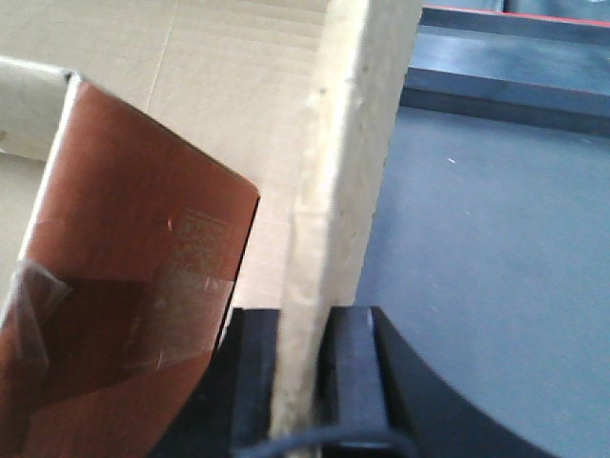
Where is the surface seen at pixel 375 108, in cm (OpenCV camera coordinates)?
(1.7, -2.6, 11.6)

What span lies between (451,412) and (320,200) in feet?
0.132

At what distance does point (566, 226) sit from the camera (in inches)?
24.53

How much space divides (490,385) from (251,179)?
402 mm

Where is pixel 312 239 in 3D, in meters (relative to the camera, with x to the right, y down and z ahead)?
(0.001, 0.005, 0.086)

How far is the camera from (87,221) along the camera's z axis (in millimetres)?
127

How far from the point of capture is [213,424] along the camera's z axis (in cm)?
7.4

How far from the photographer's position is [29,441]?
123mm

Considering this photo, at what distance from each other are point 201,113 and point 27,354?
0.204 m

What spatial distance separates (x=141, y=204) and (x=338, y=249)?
0.080 meters

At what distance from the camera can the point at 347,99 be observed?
0.087 metres

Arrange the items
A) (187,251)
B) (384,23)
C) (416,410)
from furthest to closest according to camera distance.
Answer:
1. (187,251)
2. (384,23)
3. (416,410)

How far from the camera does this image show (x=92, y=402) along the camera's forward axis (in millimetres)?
150

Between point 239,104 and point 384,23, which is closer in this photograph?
point 384,23

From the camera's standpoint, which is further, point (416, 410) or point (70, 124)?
point (70, 124)

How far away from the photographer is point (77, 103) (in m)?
0.122

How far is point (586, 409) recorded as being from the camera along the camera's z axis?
0.496 m

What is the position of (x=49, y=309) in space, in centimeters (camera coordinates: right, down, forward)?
(-6.5, 2.5, 12.1)

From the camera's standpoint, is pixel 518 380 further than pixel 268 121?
Yes

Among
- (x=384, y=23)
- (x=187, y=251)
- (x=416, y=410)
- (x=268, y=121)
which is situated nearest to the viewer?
(x=416, y=410)

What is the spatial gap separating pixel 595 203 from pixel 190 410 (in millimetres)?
690

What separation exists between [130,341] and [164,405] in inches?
2.15

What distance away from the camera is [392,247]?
597 millimetres
